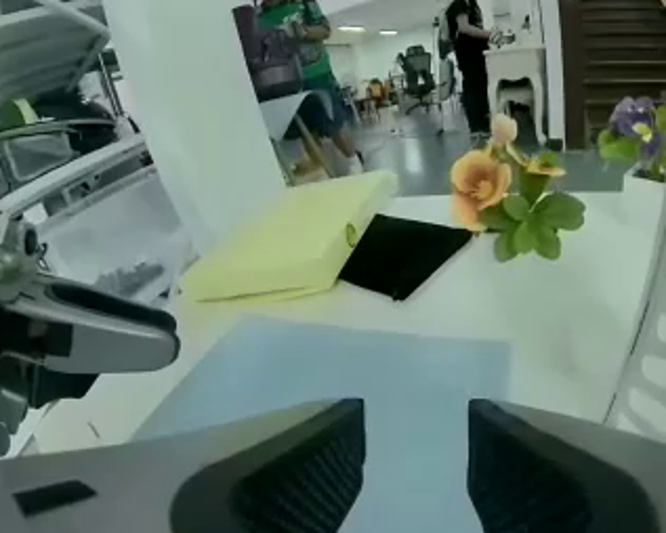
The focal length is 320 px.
[request] What distance is the spot at (601, 345) from the camera at? [cm] Number only.
[reply] 18.1
[request] the camera and the spot at (356, 164) more than 100 centimeters apart?
[reply] yep
[request] which one is more distant the spot at (477, 370) or the spot at (618, 93)
[reply] spot at (618, 93)
[request] Estimate, in the real 3D scene, the distance from the spot at (356, 164) to the spot at (618, 93). [cm] Number only.
[reply] 218.6
[request] How far does the camera sit from the spot at (446, 529)? [cm] Number only.
[reply] 12.3
[request] For this image, determine the depth of the spot at (402, 160). [cm] Number only.
[reply] 268.1
